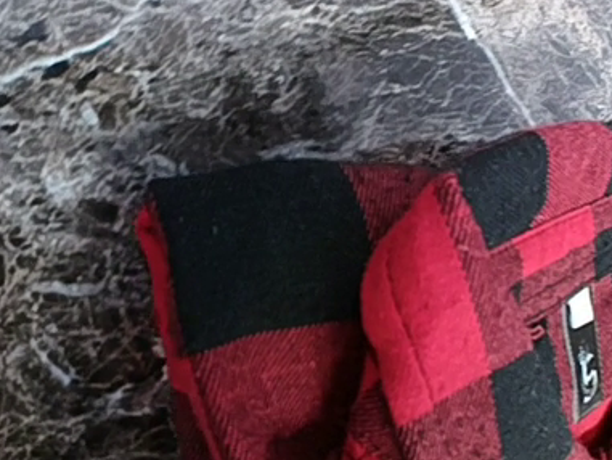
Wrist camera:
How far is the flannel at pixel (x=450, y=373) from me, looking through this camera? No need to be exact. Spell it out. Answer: Ninety-six millimetres
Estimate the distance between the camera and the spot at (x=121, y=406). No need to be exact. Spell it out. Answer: One hundred two millimetres
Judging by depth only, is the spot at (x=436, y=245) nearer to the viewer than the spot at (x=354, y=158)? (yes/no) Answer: Yes
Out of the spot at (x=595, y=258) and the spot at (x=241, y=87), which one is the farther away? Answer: The spot at (x=595, y=258)
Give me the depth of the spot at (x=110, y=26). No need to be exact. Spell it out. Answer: One hundred millimetres
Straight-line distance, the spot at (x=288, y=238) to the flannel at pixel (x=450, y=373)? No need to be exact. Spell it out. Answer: Thirty-eight millimetres
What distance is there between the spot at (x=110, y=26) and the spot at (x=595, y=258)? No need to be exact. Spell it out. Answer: One hundred thirty-six millimetres
